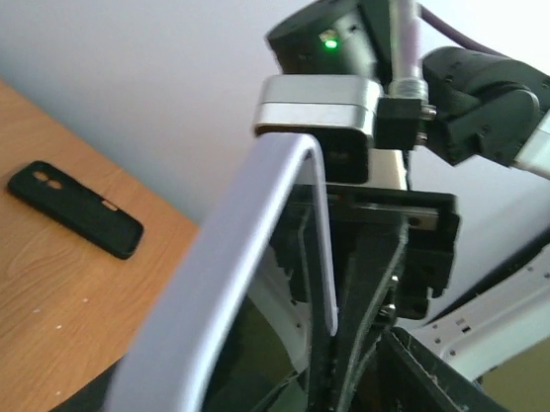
Between the spot at pixel (x=464, y=239) and the spot at pixel (x=233, y=55), the nearer to the camera turns out to be the spot at pixel (x=233, y=55).
In the real scene, the spot at pixel (x=464, y=239) and the spot at pixel (x=122, y=253) are separated by 58 centimeters, point to point.
The segment joining the spot at pixel (x=233, y=55) and the spot at pixel (x=442, y=320) has a length of 46 centimeters.
Of the two, the spot at pixel (x=400, y=410) and the spot at pixel (x=444, y=270), the one nearest the camera is the spot at pixel (x=400, y=410).
In this image, the depth of the spot at pixel (x=46, y=364) is roughly 30 centimeters.
The distance of the spot at pixel (x=400, y=410) from the spot at pixel (x=444, y=270) is about 12 centimeters.
